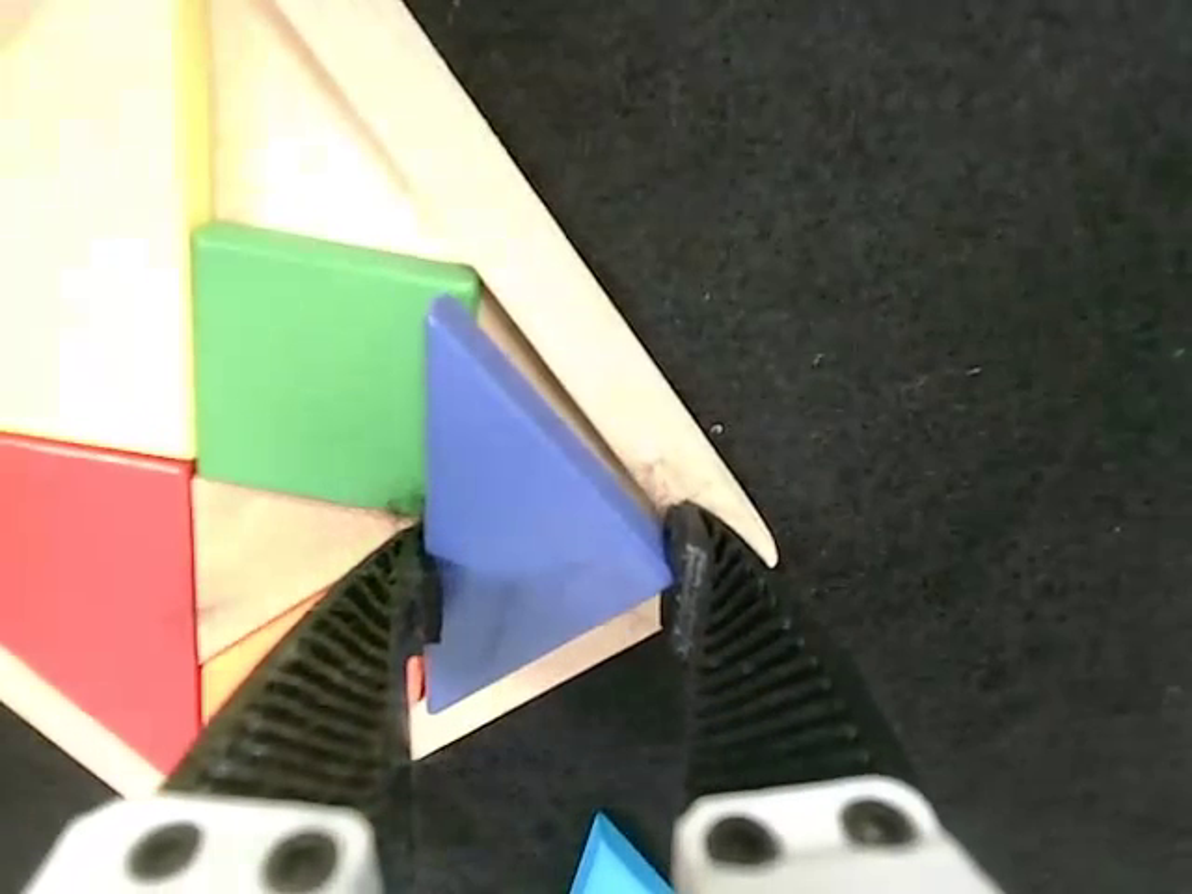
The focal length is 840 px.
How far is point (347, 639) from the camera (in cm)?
10.3
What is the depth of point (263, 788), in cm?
8.2
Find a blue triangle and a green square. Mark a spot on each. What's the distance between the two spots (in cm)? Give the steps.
Blue triangle: at (524, 524), depth ≈ 12.1 cm
Green square: at (300, 373), depth ≈ 12.3 cm
Offset in the image plane ≈ 3.9 cm
Depth offset = 12.3 − 12.1 = 0.2 cm
Distance = √(offset in the image plane² + depth offset²) = √(3.9² + 0.2²) = 3.9 cm
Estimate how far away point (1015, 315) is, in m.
0.12
